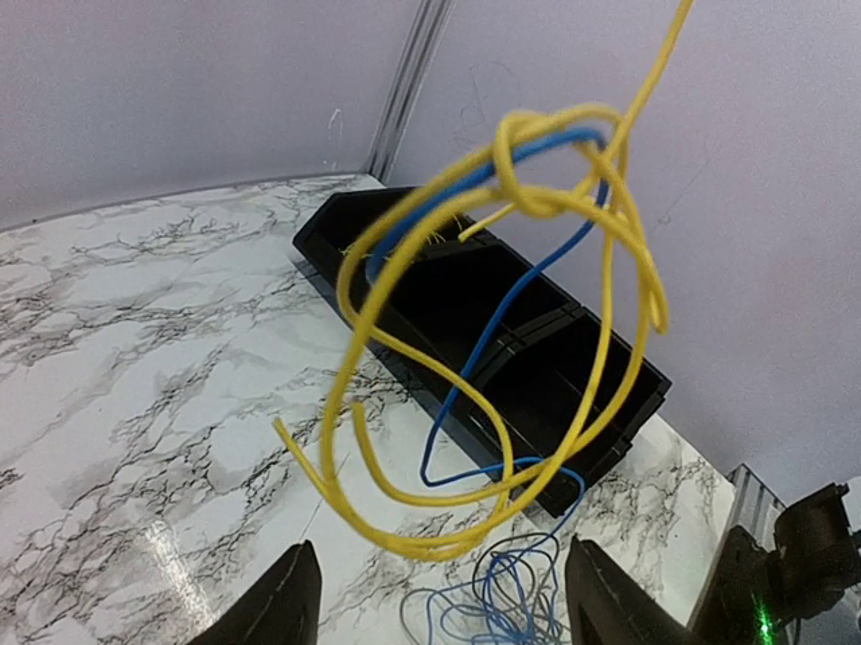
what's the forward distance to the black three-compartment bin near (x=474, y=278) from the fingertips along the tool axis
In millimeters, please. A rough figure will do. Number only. 403
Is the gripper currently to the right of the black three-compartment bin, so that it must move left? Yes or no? No.
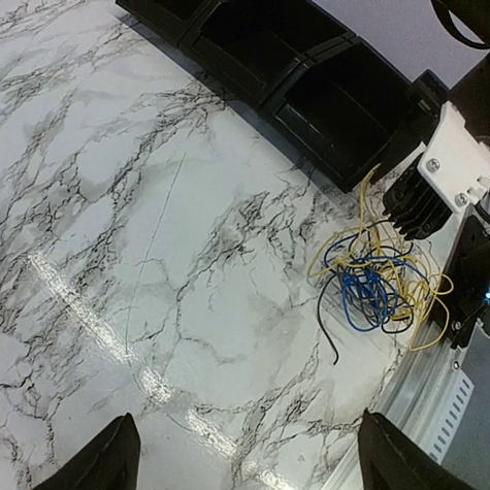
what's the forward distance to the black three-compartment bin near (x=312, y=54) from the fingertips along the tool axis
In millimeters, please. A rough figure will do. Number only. 304
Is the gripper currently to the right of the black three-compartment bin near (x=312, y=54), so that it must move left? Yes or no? No.
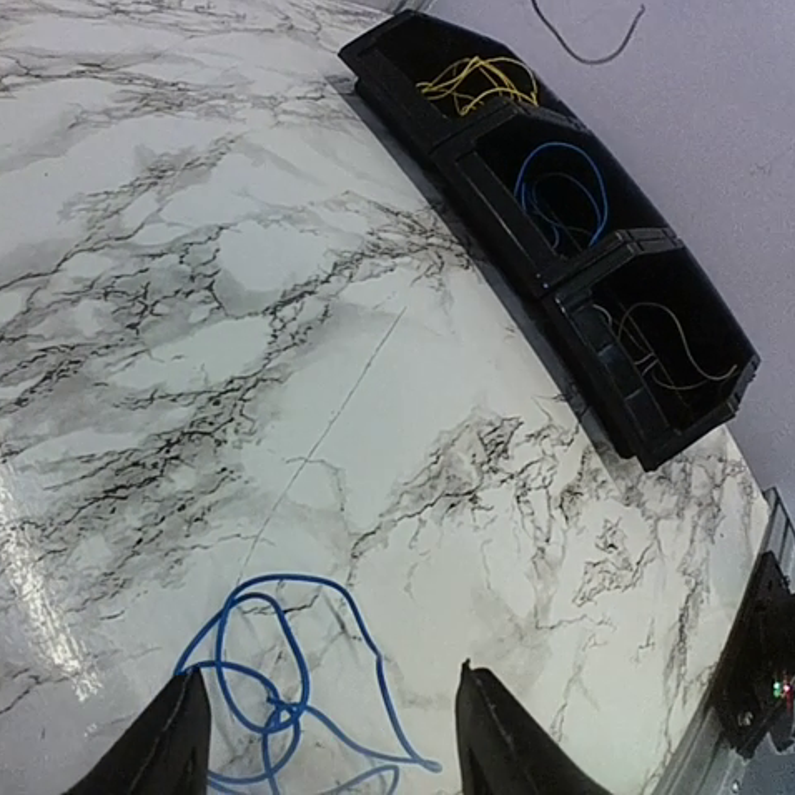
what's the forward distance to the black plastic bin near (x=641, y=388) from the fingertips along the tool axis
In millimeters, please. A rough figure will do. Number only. 208
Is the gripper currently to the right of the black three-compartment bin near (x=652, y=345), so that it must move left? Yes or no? No.
